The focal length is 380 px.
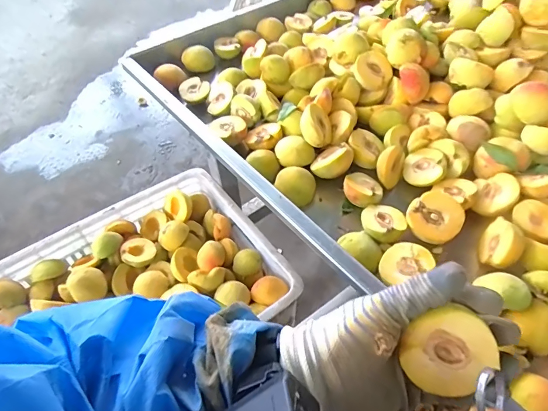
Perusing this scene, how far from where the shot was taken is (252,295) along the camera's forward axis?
2.041ft

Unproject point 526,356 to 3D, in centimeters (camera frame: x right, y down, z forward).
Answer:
(26.5, 16.0, 40.7)

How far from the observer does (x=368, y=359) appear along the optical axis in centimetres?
25.6

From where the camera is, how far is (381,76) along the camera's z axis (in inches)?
25.17

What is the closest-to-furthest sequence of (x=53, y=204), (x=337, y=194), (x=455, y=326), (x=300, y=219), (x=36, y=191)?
(x=455, y=326)
(x=300, y=219)
(x=337, y=194)
(x=53, y=204)
(x=36, y=191)

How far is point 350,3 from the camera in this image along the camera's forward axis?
927mm

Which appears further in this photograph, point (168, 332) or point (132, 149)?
point (132, 149)

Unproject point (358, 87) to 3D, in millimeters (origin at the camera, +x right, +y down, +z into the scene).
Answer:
(140, -198, 646)

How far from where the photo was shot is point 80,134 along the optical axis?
1.30 meters

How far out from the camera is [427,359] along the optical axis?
266 mm

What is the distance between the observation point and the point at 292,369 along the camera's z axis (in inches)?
10.37

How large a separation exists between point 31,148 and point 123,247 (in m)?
0.83

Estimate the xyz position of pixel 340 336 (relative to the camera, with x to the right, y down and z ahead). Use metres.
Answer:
(0.045, 0.088, 0.259)

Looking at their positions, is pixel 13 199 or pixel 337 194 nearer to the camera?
pixel 337 194

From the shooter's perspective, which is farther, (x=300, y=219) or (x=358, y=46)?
(x=358, y=46)

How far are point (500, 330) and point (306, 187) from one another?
317 millimetres

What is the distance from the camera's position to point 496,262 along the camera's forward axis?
45.4cm

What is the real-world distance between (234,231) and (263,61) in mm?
322

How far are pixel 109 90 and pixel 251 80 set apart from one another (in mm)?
919

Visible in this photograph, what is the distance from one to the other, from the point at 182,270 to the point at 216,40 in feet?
1.55

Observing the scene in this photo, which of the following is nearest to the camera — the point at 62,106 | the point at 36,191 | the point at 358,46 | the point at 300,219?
the point at 300,219

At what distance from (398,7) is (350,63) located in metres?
0.29

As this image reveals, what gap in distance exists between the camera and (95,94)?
1397mm
